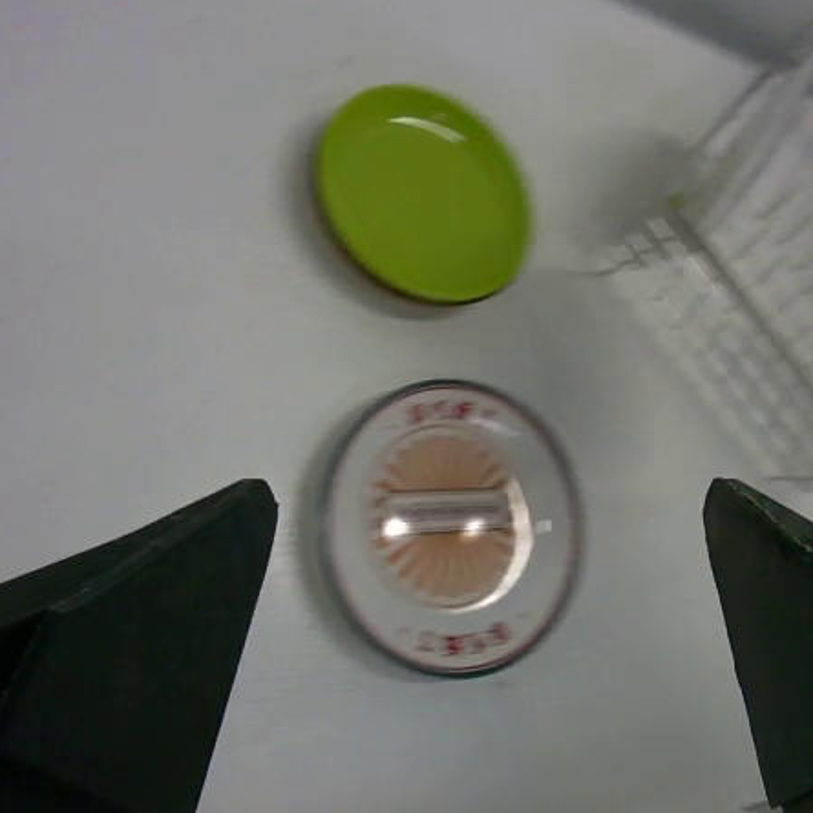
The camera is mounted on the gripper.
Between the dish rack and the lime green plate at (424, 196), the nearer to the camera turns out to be the lime green plate.
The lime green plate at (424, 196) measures 14.8 cm across.
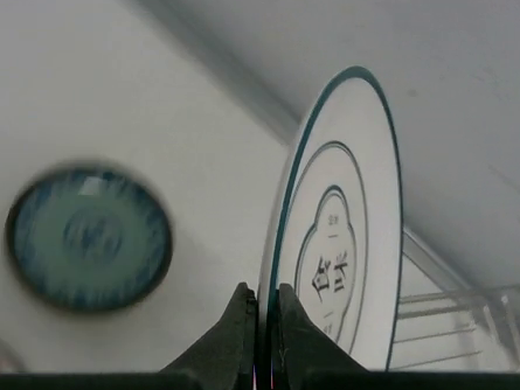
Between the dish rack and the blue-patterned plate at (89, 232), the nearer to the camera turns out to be the blue-patterned plate.
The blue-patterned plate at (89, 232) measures 14.5 cm across.
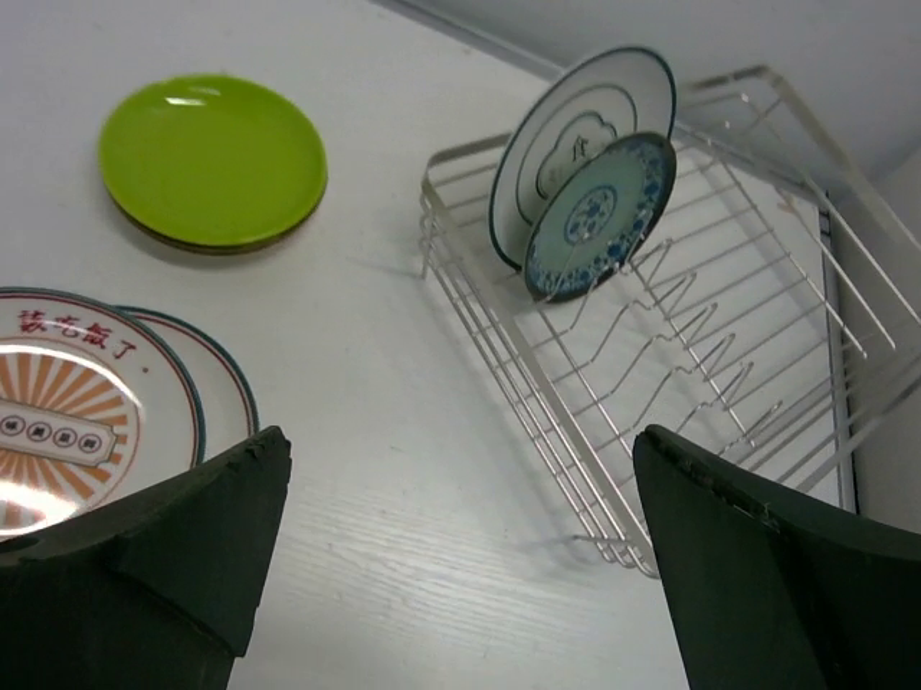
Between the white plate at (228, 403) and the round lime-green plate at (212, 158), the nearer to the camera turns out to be the white plate.
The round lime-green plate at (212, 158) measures 14.8 cm across.
